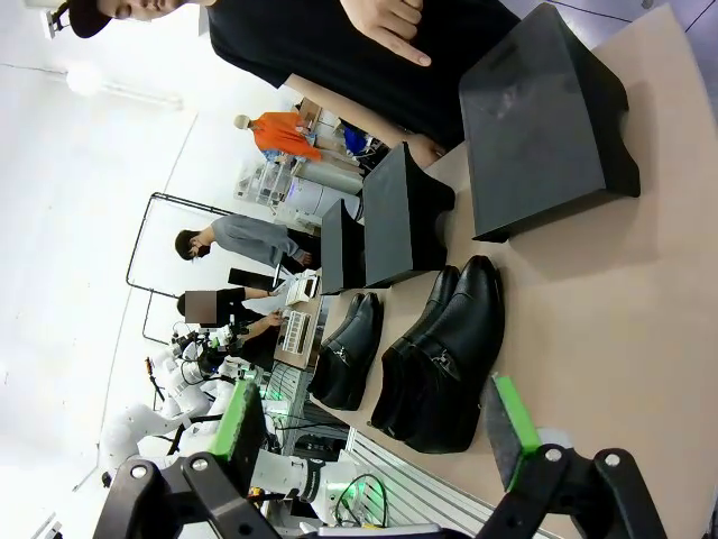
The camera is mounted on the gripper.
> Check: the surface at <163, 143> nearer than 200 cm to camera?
no
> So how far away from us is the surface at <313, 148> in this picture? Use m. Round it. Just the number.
4.36
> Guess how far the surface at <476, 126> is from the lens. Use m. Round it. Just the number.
0.51
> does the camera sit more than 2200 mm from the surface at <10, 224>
yes
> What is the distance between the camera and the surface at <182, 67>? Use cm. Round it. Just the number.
444
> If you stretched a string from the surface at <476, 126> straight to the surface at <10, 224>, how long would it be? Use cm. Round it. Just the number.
536
